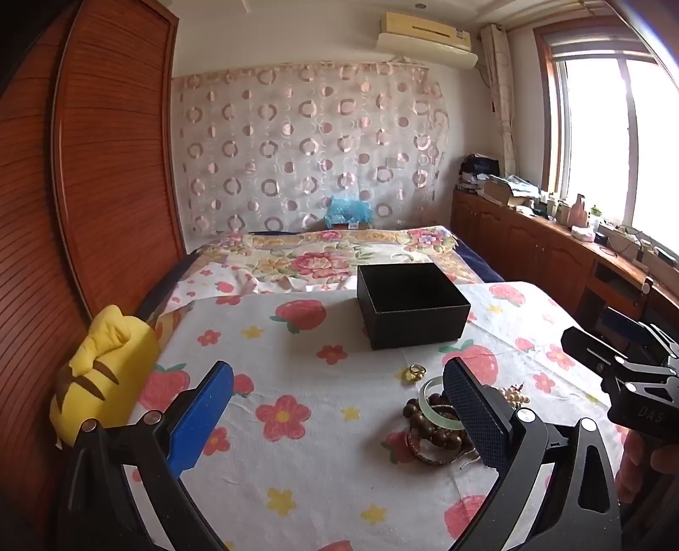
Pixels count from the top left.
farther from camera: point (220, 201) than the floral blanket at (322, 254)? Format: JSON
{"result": true}
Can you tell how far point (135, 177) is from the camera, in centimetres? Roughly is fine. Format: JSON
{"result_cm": 73}
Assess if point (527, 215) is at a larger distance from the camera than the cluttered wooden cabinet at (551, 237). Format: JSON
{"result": true}
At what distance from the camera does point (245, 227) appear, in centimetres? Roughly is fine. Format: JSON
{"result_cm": 210}
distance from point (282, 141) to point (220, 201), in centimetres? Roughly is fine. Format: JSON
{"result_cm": 72}
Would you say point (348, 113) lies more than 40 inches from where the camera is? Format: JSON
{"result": true}
